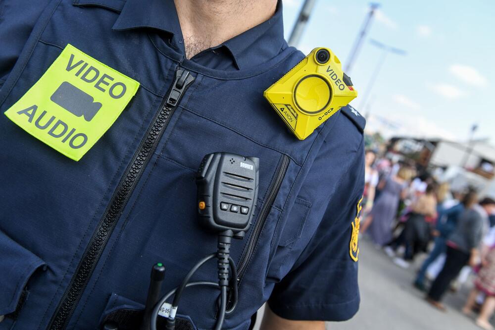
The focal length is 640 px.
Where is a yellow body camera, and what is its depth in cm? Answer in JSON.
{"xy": [311, 92], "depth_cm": 69.8}
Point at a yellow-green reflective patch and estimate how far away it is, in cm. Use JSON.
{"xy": [73, 103], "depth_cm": 65.0}
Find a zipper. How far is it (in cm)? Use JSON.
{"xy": [119, 203], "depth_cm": 64.4}
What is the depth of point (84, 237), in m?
0.634
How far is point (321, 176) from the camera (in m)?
0.723
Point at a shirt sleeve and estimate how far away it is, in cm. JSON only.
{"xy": [327, 259], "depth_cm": 77.7}
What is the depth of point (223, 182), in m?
0.638
